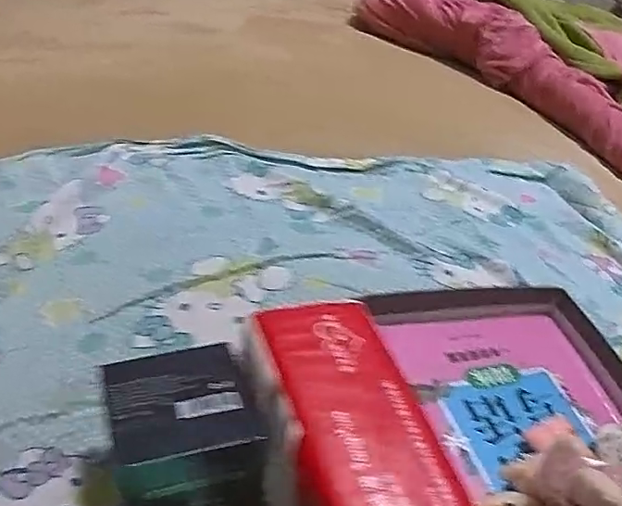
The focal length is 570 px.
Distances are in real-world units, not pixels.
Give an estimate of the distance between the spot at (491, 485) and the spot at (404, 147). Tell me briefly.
It comes to 482 mm.
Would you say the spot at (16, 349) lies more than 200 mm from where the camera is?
yes
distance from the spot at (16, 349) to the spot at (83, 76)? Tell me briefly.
The distance is about 547 mm.
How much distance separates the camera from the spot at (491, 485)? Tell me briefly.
Close to 319 mm.
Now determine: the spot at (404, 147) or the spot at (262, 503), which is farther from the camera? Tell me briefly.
the spot at (404, 147)
